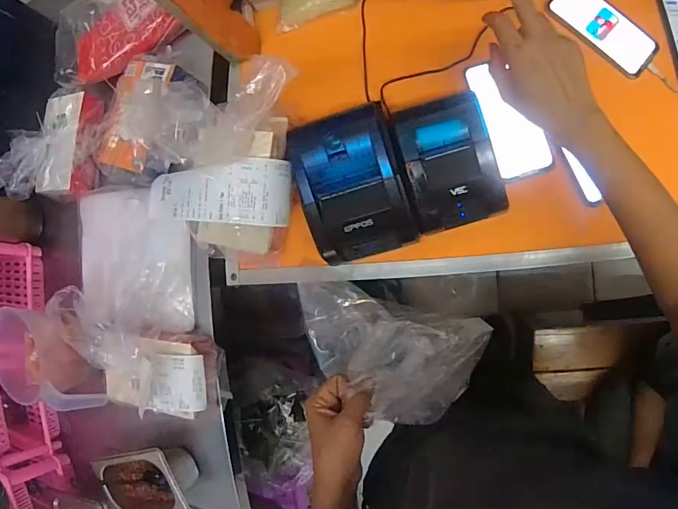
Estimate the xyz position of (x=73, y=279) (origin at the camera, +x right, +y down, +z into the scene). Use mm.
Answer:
(-535, 62, 834)

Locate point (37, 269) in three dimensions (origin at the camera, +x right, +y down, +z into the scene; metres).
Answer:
(-0.601, 0.046, 0.792)

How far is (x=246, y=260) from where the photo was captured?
0.652m

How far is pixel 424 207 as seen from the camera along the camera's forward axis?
534 millimetres

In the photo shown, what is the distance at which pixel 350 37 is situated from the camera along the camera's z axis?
625 millimetres

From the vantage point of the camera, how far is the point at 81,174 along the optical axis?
2.351 feet

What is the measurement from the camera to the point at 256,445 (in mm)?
987

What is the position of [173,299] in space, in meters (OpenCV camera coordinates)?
(-0.242, 0.069, 0.655)

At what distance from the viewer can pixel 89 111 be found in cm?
71.0

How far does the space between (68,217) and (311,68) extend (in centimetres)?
56.5

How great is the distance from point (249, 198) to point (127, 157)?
253 mm

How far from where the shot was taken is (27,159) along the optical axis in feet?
2.185

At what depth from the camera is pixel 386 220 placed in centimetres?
54.0

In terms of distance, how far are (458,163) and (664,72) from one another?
35.5 centimetres

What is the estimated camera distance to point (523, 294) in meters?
1.320
